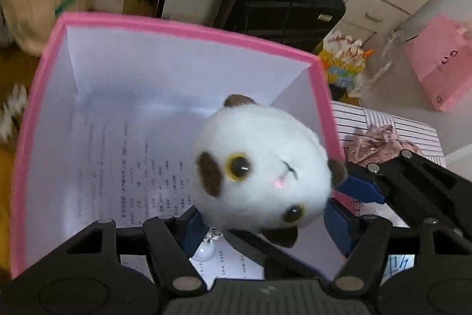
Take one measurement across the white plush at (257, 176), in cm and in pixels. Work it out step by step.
True size ≈ 6.4 cm
Edges: (218, 231), (298, 120)
Size in pixels = √((298 − 218)² + (231 − 120)²) = 137 px
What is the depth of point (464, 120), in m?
0.805
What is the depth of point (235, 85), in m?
0.236
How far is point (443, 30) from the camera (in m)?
0.822
